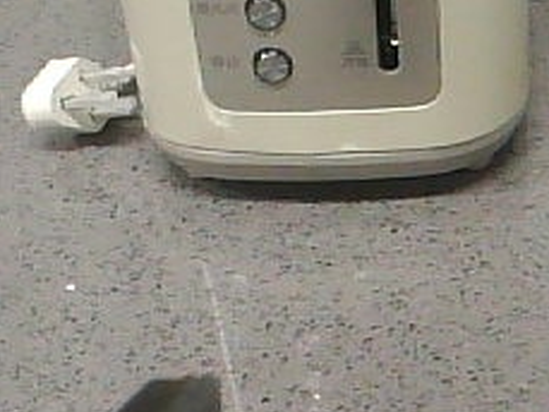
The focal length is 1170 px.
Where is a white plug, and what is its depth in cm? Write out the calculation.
Position in the image: (73, 97)
Edges: (80, 58), (80, 132)
Span in the image = 132 - 58 = 74 px
Real span: about 3.0 cm
Depth = focal length * real span / span in the image = 1170 * 3.0 / 74 = 47.4 cm
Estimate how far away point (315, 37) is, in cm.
39.5
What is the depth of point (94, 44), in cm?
55.6
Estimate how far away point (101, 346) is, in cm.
38.3
